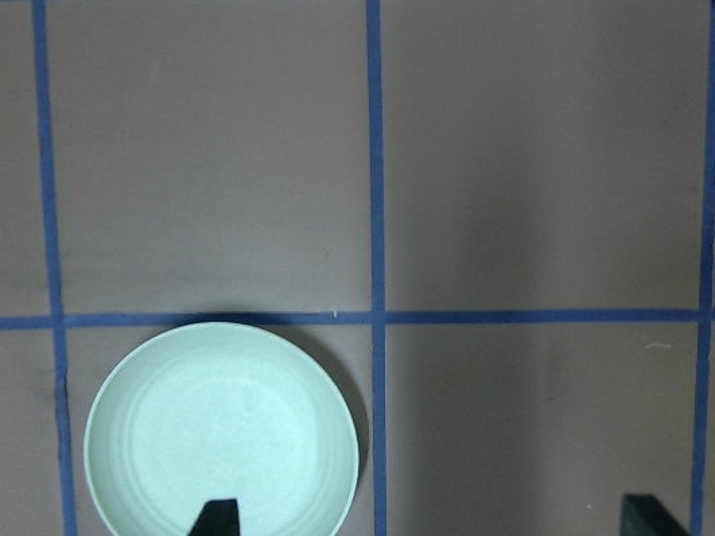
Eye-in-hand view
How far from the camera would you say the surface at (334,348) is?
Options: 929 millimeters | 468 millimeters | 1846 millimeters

468 millimeters

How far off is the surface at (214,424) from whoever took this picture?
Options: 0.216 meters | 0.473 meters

0.473 meters

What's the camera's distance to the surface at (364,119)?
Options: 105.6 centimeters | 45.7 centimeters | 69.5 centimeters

45.7 centimeters

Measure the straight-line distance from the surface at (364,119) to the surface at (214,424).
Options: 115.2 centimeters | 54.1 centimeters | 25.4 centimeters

25.4 centimeters

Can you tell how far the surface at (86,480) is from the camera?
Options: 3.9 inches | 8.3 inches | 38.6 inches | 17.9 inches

17.9 inches

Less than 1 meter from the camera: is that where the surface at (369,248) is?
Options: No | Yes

Yes

